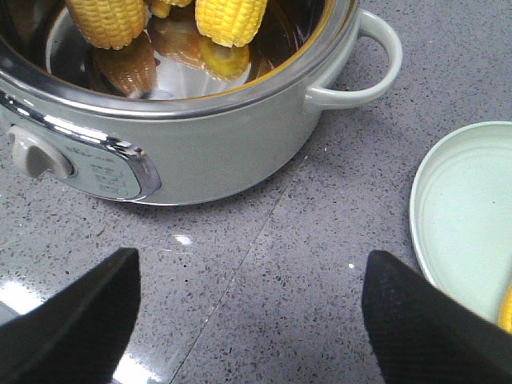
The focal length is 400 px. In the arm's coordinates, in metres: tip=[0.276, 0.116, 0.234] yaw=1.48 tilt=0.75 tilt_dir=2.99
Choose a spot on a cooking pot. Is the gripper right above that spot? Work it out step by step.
Cooking pot: pixel (164, 144)
Spot straight below the gripper: (236, 312)
Gap right in the picture ~ -0.043 m
Gap up in the picture ~ 0.076 m
Picture right, in the arm's axes = (cos(yaw), sin(yaw)) = (cos(1.48), sin(1.48)) = (0.091, 0.996)
Picture up, in the arm's axes = (-sin(yaw), cos(yaw)) = (-0.996, 0.091)
Move = gap right * picture right + gap up * picture up = -0.043 * (0.091, 0.996) + 0.076 * (-0.996, 0.091) = (-0.080, -0.036) m
Goal = tip + move = (0.276, 0.116) + (-0.080, -0.036) = (0.196, 0.080) m
Distance to move = sqrt((-0.080)**2 + (-0.036)**2) = 0.088 m
Lined up (within 0.02 m)? 0.088 >= 0.02, so no
